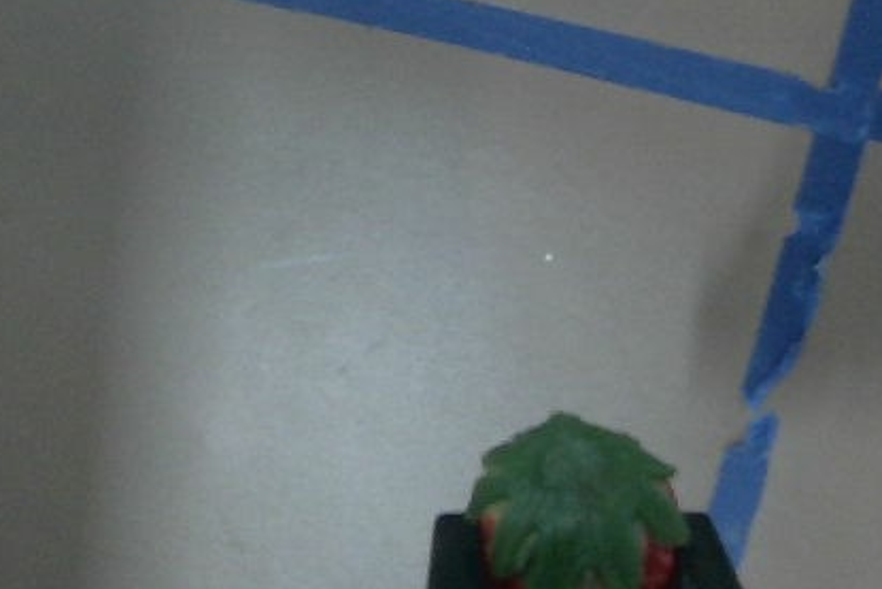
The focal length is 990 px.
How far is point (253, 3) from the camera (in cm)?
22.1
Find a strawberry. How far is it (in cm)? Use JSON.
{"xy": [572, 505], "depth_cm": 13.5}
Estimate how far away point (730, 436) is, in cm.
20.6
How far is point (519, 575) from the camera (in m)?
0.134
